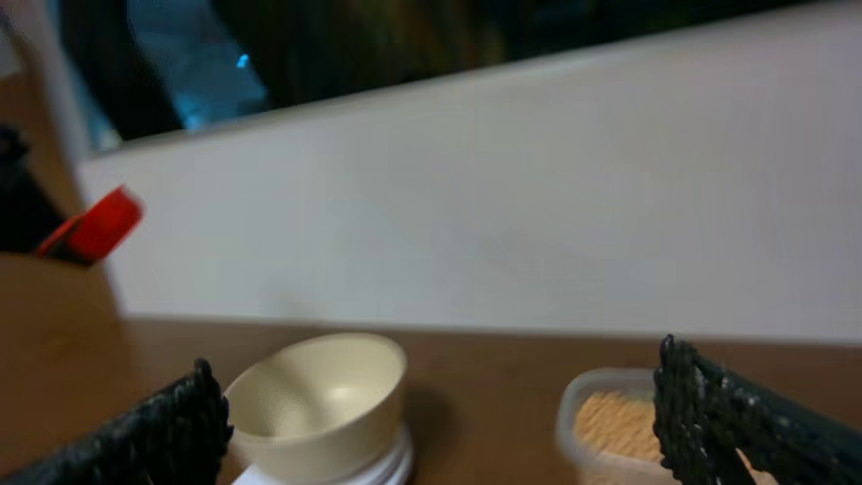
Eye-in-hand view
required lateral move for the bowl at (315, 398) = Left
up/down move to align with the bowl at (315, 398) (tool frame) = 0.274 m down
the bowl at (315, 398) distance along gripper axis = 0.280 m
